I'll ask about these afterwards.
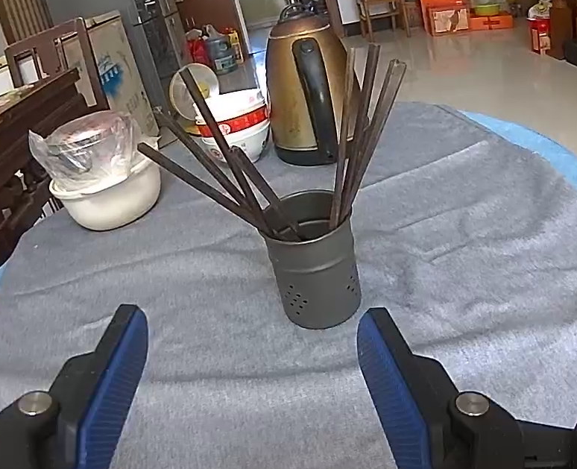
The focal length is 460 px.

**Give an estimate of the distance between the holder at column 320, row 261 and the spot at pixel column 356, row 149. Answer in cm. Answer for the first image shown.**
9.4 centimetres

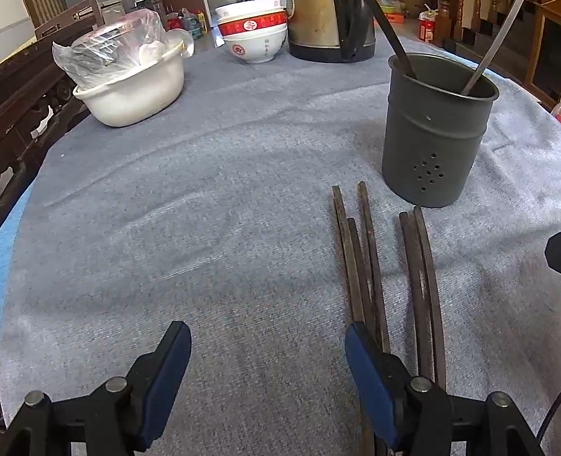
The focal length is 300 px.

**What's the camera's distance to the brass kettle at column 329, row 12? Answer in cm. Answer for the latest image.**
36.2 centimetres

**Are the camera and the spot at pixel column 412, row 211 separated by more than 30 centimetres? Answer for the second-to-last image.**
yes

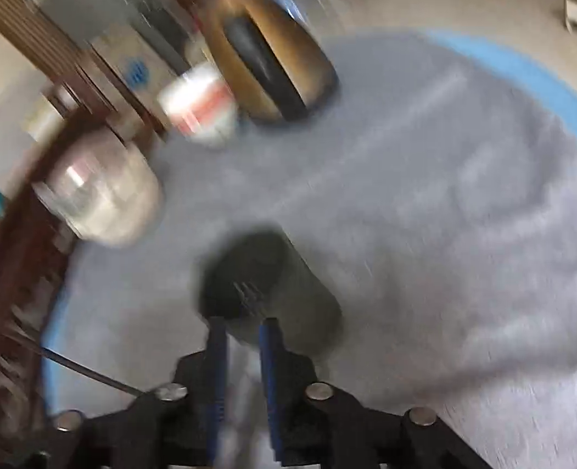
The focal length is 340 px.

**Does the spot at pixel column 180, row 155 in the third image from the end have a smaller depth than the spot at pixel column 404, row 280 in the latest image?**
no

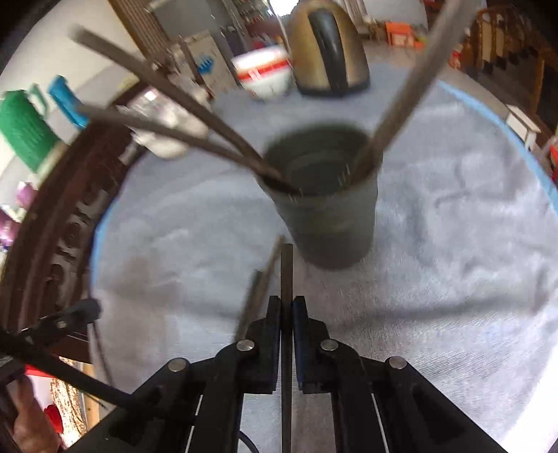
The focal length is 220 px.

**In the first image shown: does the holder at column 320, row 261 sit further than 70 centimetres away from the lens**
no

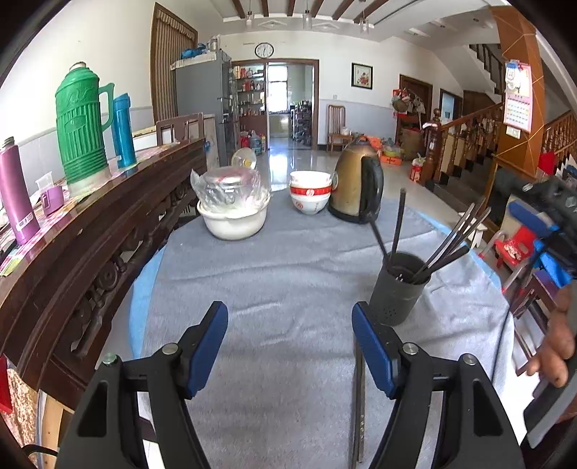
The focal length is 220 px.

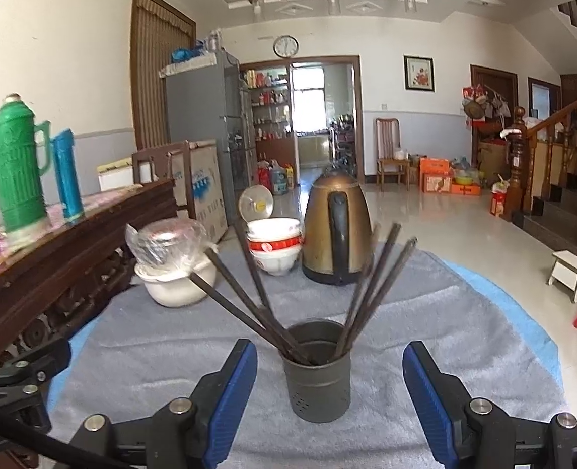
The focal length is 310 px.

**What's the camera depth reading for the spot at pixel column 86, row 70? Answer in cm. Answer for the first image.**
156.0 centimetres

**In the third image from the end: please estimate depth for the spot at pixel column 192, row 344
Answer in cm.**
19.2 centimetres

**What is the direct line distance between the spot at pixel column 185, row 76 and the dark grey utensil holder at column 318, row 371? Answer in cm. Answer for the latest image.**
317.6 centimetres

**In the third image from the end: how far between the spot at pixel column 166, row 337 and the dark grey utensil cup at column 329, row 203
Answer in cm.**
22.5 centimetres

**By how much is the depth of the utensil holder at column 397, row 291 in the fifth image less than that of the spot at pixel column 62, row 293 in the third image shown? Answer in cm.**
29.7 centimetres

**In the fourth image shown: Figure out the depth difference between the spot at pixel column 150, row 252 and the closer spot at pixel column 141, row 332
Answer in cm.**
7.1 centimetres

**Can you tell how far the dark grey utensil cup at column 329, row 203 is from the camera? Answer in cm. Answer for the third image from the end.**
11.8 centimetres

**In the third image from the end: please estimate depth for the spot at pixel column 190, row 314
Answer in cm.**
21.2 centimetres

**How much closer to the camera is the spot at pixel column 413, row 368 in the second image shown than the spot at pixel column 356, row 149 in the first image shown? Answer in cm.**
18.3 centimetres

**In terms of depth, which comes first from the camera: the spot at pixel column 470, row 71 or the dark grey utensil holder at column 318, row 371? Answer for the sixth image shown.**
the dark grey utensil holder at column 318, row 371

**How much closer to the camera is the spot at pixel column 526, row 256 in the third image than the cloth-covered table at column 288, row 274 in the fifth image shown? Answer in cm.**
21.3 centimetres

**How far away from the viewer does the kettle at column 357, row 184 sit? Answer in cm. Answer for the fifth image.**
54.0 centimetres

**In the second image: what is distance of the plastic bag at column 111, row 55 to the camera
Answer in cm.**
28.3 centimetres

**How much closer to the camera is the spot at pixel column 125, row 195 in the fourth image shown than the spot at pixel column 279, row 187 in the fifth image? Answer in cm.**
202.5 centimetres

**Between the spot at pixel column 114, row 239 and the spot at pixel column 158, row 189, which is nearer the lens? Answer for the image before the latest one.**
the spot at pixel column 114, row 239

